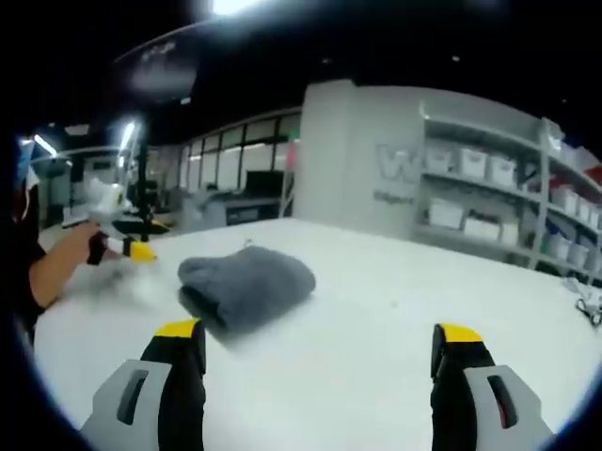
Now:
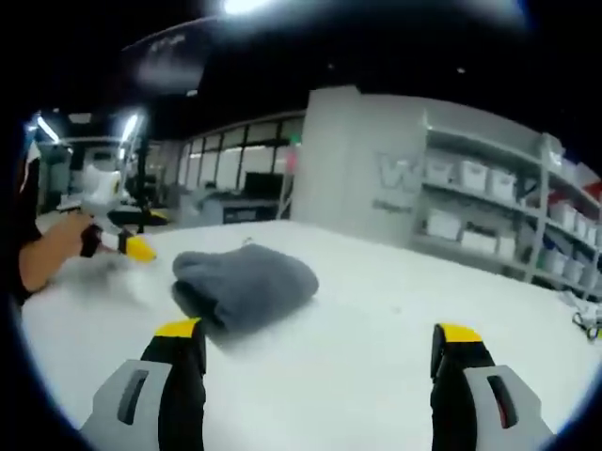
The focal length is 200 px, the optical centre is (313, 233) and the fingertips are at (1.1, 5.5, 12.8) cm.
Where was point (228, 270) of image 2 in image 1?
[228, 272]
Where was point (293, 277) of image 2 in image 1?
[290, 276]
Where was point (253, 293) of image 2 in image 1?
[252, 293]
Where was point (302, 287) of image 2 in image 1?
[300, 285]
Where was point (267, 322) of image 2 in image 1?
[267, 320]
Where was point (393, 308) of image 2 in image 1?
[391, 303]
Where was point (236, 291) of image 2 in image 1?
[236, 292]
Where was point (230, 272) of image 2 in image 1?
[231, 274]
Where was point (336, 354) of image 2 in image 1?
[332, 349]
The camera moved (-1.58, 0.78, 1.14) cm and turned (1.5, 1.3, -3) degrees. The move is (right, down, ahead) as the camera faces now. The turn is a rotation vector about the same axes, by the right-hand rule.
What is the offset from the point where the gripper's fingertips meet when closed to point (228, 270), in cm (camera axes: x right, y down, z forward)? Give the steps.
Same point in image 1: (228, 272)
Lens distortion: small
With the camera's turn undone = (228, 272) rotated by (-1.5, -1.3, 3) degrees = (220, 273)
Disparity in x = 220 - 228 = -8 px, too small to triangulate
Depth ~ 24.6 cm
Right of the camera ~ -11.4 cm
Down from the camera ~ 4.8 cm
From the fingertips = (right, down, depth) - fingertips = (-11.4, 4.8, 24.6) - (1.1, 5.5, 12.8) = (-12.5, -0.7, 11.8) cm
Between the fingers? no
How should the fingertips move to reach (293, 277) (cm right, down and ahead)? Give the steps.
Same point in image 1: (290, 276)
Lens distortion: small
With the camera's turn undone = (290, 276) rotated by (-1.5, -1.3, 3) degrees = (283, 280)
Disparity in x = 283 - 293 = -10 px
Pixels from centre = 283 - 313 = -30 px
Depth = (focal length * move right - pixels from centre * move ahead) / disparity = (200 * (-1.58) - (-30) * 1.14) / (-10) = (-316 - (-34.2)) / (-10) = -281.8 / (-10) = 28.2 cm
Right of the camera ~ -3.0 cm
Down from the camera ~ 6.3 cm
From the fingertips = (right, down, depth) - fingertips = (-3.0, 6.3, 28.2) - (1.1, 5.5, 12.8) = (-4.1, 0.8, 15.4) cm
Between the fingers? no
